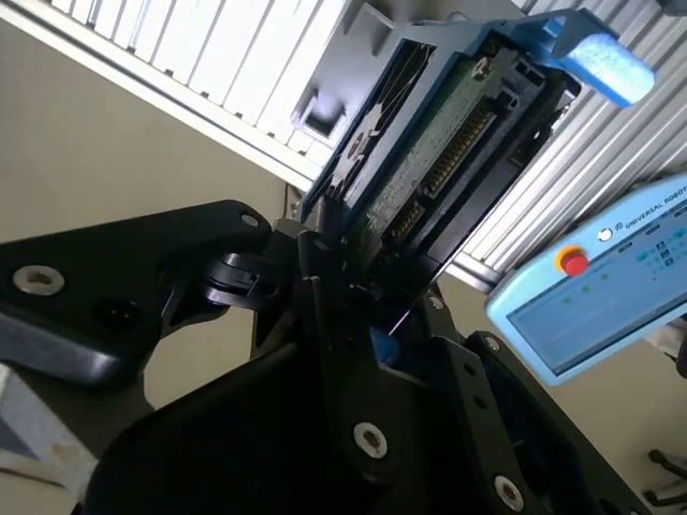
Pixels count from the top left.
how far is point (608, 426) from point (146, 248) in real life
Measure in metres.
Close to 2.490 m.

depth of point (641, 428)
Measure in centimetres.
Roughly 204.0 cm.

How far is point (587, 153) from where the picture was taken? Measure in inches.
Looks like 19.3 in.

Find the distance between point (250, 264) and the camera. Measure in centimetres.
It's 10.6 cm away.

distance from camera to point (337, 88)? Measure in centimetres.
Maybe 44.2 cm.

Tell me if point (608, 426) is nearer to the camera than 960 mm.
No.

